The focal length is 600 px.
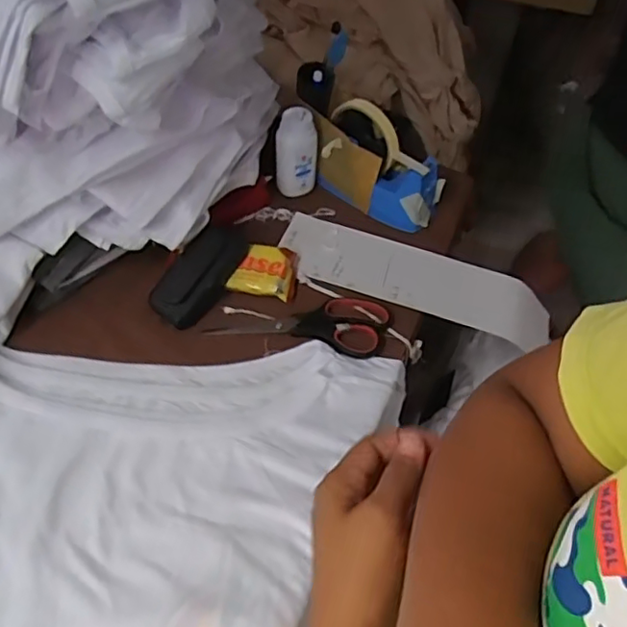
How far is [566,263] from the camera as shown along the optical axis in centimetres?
106.4

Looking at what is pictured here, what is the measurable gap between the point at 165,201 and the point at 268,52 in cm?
27.4

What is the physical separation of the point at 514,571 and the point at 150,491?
1.105 ft

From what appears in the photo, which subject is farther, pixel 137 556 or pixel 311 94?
pixel 311 94

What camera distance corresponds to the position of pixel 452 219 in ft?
2.275

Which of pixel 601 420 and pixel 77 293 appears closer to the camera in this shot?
pixel 601 420

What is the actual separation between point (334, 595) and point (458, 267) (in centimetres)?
42.9

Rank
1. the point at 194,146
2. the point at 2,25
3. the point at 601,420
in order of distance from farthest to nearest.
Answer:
the point at 194,146
the point at 2,25
the point at 601,420

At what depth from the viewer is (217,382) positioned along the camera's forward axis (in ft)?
1.825

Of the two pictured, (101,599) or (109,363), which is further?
(109,363)

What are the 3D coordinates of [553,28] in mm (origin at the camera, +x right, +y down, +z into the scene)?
(598, -710, 1472)

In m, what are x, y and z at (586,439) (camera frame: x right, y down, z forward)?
(0.124, 0.058, 0.275)

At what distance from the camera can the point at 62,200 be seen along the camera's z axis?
524mm

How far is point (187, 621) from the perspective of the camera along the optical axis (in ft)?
1.439

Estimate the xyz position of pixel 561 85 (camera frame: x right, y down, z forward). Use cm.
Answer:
(68.4, -63.1, 163.7)

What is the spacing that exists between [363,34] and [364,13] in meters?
0.027

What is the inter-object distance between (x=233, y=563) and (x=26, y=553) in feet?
0.501

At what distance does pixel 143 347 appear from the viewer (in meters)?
0.565

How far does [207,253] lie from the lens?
0.582m

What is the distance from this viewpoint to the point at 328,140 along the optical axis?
657 millimetres

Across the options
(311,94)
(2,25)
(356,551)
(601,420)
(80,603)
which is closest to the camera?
(601,420)

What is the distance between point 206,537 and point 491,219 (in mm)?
1523

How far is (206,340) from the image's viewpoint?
0.580 metres
